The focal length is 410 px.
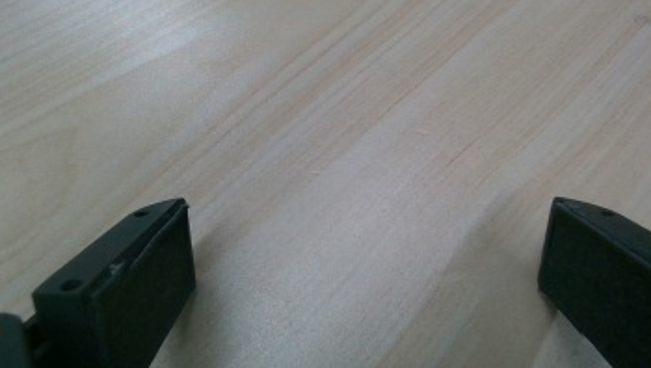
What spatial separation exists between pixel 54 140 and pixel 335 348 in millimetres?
104

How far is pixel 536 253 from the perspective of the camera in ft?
0.354

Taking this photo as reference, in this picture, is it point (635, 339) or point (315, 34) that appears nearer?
point (635, 339)

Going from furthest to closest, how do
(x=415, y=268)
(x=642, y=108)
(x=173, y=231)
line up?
(x=642, y=108) → (x=415, y=268) → (x=173, y=231)

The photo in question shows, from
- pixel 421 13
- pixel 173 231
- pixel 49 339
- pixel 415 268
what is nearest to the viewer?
pixel 49 339

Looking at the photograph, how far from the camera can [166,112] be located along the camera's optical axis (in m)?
0.129

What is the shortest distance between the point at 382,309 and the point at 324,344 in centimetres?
1.7

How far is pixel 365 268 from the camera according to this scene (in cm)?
10.6

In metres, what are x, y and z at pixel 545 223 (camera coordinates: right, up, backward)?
(0.061, -0.011, -0.112)

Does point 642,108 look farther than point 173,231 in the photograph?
Yes

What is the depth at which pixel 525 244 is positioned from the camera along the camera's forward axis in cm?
10.8

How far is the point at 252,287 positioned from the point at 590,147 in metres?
0.108

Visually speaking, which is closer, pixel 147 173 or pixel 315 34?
pixel 147 173

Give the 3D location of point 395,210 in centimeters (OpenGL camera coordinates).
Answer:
(2.0, -0.8, -11.4)

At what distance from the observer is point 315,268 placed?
0.106m

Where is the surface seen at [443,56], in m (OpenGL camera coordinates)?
(0.041, 0.044, -0.140)

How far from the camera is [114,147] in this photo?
123 mm

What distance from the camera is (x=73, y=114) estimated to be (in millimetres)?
129

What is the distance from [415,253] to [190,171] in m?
0.068

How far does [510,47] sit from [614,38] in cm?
3.9

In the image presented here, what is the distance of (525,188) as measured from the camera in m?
0.116

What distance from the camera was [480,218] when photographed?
112 millimetres

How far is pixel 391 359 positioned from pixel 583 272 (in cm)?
4.6
